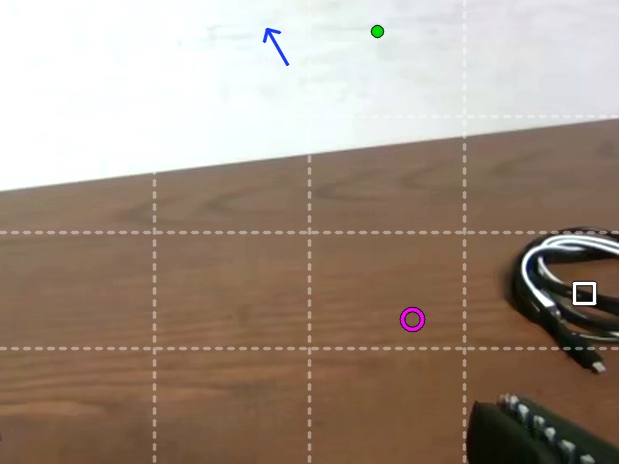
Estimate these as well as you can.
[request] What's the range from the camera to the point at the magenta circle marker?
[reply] Roughly 15.0 inches.
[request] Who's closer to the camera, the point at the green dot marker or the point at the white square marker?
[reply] The point at the white square marker.
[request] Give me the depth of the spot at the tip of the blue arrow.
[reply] Roughly 21.9 inches.
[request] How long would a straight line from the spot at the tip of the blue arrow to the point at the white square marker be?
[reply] Roughly 15.2 inches.
